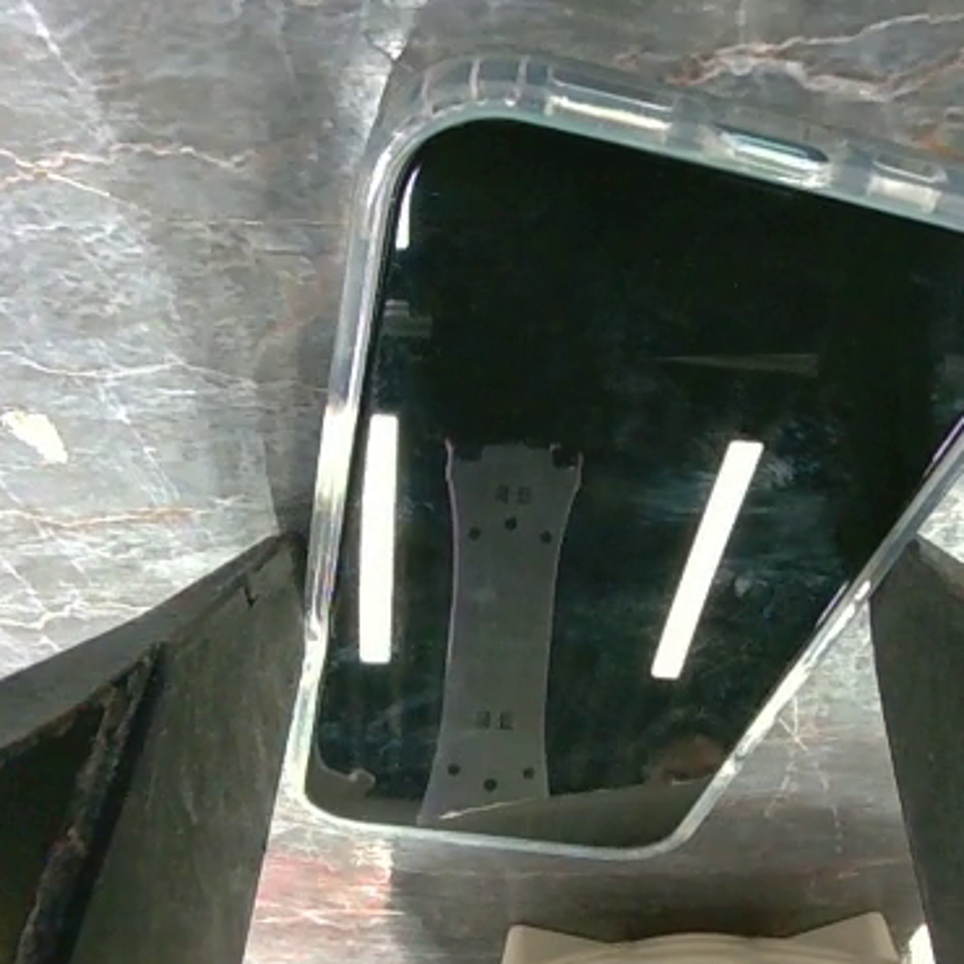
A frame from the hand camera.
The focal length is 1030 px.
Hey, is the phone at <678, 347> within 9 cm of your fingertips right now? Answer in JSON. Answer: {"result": true}
